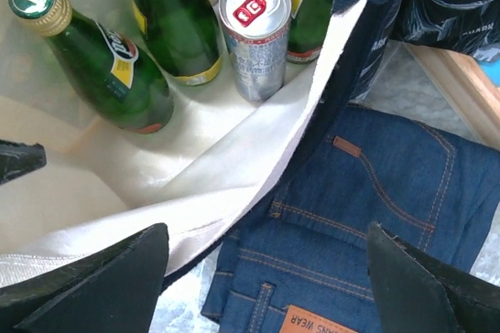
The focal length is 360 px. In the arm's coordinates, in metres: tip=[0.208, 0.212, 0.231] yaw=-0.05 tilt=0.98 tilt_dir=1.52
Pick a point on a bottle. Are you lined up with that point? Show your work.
Bottle: at (113, 74)
Spot straight below the gripper: (274, 230)
Offset right in the image ≈ -0.116 m
Offset up in the image ≈ 0.114 m
Image right, in the arm's axes = (cos(yaw), sin(yaw)) = (cos(-0.05), sin(-0.05)) = (0.999, -0.050)
Image up, in the arm's axes = (-sin(yaw), cos(yaw)) = (0.050, 0.999)
Move = offset right × image right + offset up × image up = -0.116 × (0.999, -0.050) + 0.114 × (0.050, 0.999) = (-0.110, 0.120) m
Target = tip + move = (0.208, 0.212) + (-0.110, 0.120) = (0.098, 0.332) m
Distance to move = √((-0.110)² + 0.120²) = 0.163 m
Lined up (within 0.02 m)? 0.163 ≥ 0.02, so no
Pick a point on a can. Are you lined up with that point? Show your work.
Can: at (254, 3)
Spot straight below the gripper: (274, 230)
Offset right in the image ≈ -0.012 m
Offset up in the image ≈ 0.162 m
Image right, in the arm's axes = (cos(yaw), sin(yaw)) = (cos(-0.05), sin(-0.05)) = (0.999, -0.050)
Image up, in the arm's axes = (-sin(yaw), cos(yaw)) = (0.050, 0.999)
Move = offset right × image right + offset up × image up = -0.012 × (0.999, -0.050) + 0.162 × (0.050, 0.999) = (-0.004, 0.162) m
Target = tip + move = (0.208, 0.212) + (-0.004, 0.162) = (0.204, 0.374) m
Distance to move = √((-0.004)² + 0.162²) = 0.162 m
Lined up (within 0.02 m)? 0.162 ≥ 0.02, so no
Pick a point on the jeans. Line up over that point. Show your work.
Jeans: at (400, 173)
Spot straight below the gripper: (274, 230)
Offset right in the image ≈ 0.123 m
Offset up in the image ≈ 0.056 m
Image right, in the arm's axes = (cos(yaw), sin(yaw)) = (cos(-0.05), sin(-0.05)) = (0.999, -0.050)
Image up, in the arm's axes = (-sin(yaw), cos(yaw)) = (0.050, 0.999)
Move = offset right × image right + offset up × image up = 0.123 × (0.999, -0.050) + 0.056 × (0.050, 0.999) = (0.126, 0.050) m
Target = tip + move = (0.208, 0.212) + (0.126, 0.050) = (0.334, 0.262) m
Distance to move = √(0.126² + 0.050²) = 0.136 m
Lined up before moving (within 0.02 m)? 0.136 ≥ 0.02, so no
